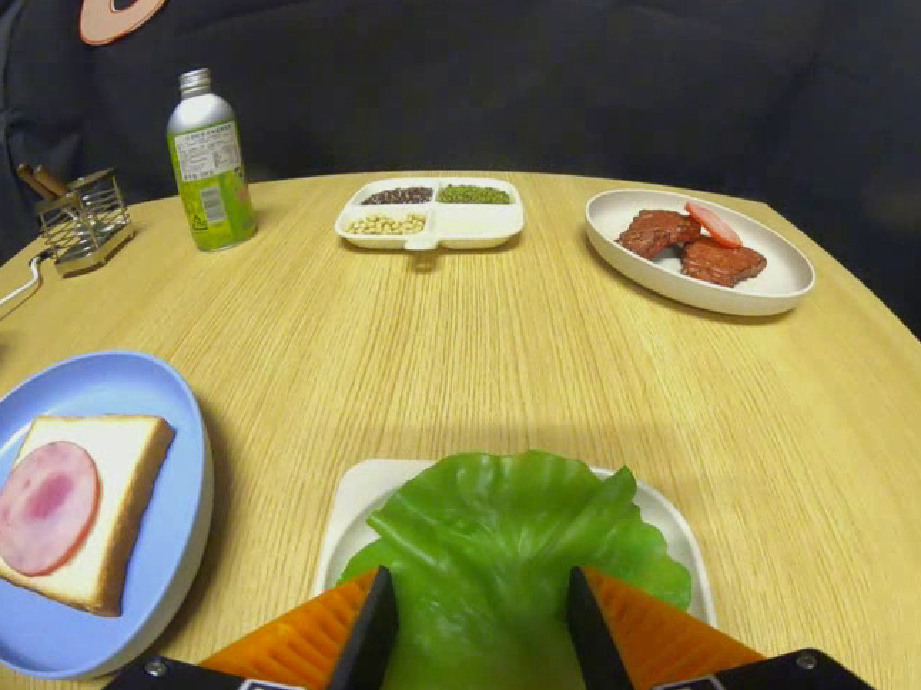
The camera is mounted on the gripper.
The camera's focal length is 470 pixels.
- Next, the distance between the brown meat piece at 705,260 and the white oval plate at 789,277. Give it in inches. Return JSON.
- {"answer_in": 3.5}
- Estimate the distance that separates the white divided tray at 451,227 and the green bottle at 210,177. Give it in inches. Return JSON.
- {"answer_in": 8.6}
